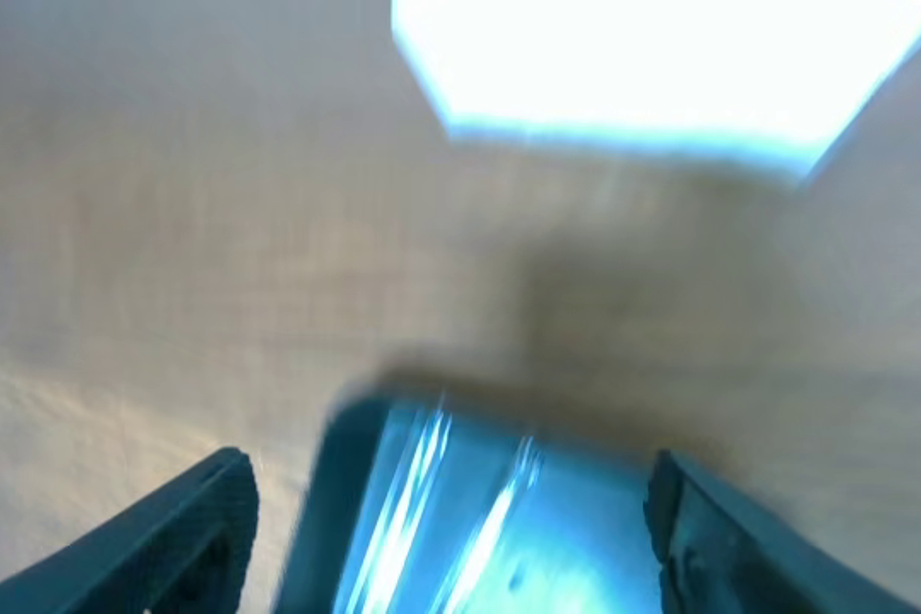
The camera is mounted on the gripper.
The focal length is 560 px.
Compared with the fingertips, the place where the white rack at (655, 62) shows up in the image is higher.
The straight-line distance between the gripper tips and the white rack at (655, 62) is 20 cm.
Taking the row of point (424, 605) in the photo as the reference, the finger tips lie above it.
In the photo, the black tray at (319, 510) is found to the left of the gripper.
